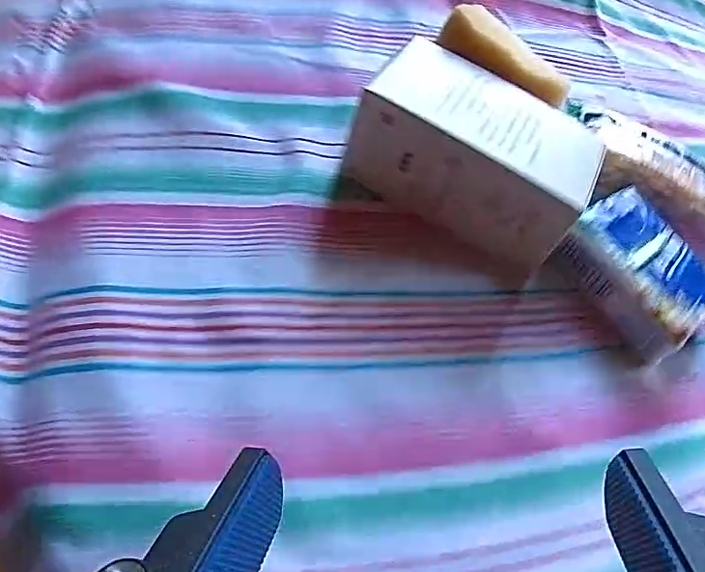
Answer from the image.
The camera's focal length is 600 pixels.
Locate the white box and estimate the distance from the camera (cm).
x=475, y=165, 21.8 cm

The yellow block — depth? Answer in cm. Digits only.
23.8

